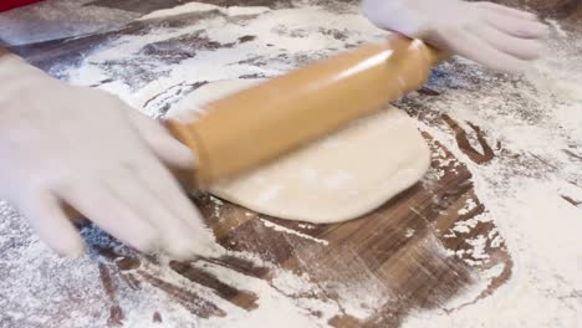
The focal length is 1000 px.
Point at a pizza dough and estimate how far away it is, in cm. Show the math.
Location: (327, 167)
Opposite edges: (168, 114), (427, 167)
Size in the image = sqrt((427 - 168)^2 + (167 - 114)^2) = 264 px
True size ≈ 23.7 cm
Depth = focal length * true size / size in the image = 1000 * 23.7 / 264 = 89.8 cm
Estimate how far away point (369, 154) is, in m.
0.92
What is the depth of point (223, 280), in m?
0.81
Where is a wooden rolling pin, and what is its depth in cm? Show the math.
Location: (300, 107)
Opposite edges: (193, 152), (442, 52)
Size in the image = sqrt((442 - 193)^2 + (152 - 52)^2) = 268 px
True size ≈ 24.1 cm
Depth = focal length * true size / size in the image = 1000 * 24.1 / 268 = 89.9 cm
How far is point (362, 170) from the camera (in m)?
0.90
